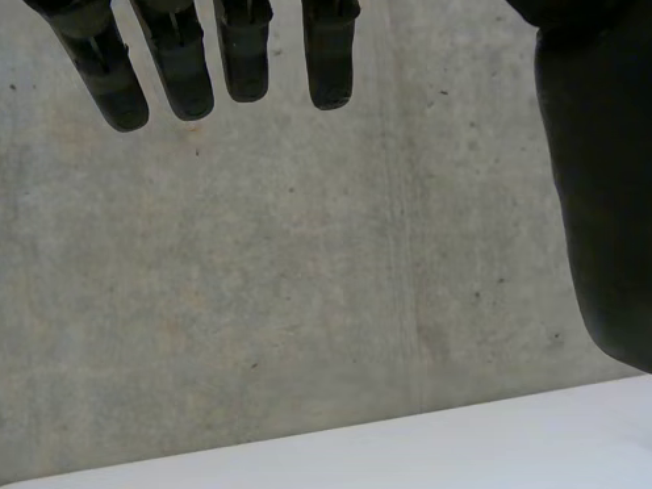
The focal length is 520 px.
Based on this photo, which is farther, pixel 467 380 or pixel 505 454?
pixel 467 380

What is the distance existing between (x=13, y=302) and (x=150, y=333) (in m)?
0.163

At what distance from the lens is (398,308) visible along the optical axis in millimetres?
687

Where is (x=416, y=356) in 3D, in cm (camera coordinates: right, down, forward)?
(12.3, 15.3, 69.4)

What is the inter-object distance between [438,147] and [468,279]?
182 millimetres

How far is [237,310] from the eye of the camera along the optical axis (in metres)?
0.661

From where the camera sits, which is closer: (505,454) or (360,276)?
(505,454)

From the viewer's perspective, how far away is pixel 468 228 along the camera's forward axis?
0.694 meters

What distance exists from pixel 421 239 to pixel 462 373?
0.196 m

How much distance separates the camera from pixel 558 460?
516mm

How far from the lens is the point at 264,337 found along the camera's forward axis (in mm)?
667

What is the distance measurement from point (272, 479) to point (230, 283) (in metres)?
0.239

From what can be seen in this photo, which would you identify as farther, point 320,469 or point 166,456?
point 166,456

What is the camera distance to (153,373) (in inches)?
25.68

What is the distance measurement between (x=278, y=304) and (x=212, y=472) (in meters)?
0.214

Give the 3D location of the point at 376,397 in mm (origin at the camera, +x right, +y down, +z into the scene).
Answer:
(69, 208, 689)

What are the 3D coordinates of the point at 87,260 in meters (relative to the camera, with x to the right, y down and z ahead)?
(-0.290, 0.020, 0.637)

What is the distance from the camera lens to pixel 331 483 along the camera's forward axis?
1.745 feet

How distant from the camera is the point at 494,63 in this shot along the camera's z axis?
687 millimetres

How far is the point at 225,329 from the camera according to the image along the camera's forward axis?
660 mm

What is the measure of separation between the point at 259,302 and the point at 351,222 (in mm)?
157
